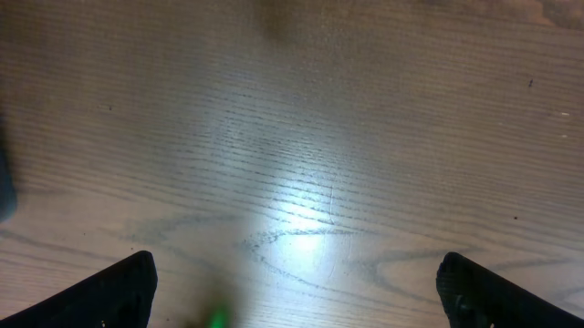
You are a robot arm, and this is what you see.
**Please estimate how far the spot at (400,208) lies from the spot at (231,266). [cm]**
Around 16.6 centimetres.

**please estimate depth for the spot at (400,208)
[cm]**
Around 25.1 centimetres.

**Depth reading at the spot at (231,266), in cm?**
Around 28.5 centimetres.

